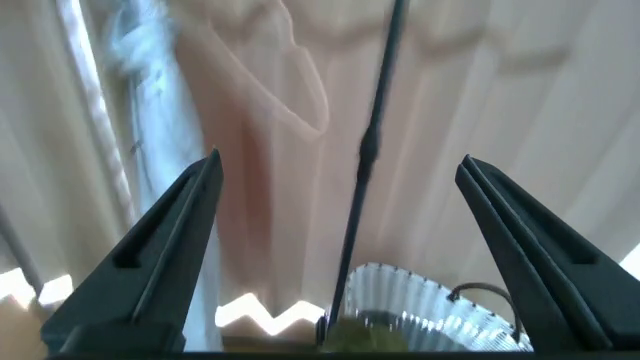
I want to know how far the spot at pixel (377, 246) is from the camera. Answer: Roughly 84.4cm
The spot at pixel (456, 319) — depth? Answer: Roughly 67.2cm
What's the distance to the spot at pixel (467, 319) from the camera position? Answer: Roughly 65.5cm
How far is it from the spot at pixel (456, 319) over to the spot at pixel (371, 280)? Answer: Roughly 18.9cm
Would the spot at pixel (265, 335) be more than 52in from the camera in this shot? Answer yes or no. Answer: No
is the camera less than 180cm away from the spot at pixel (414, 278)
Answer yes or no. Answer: Yes
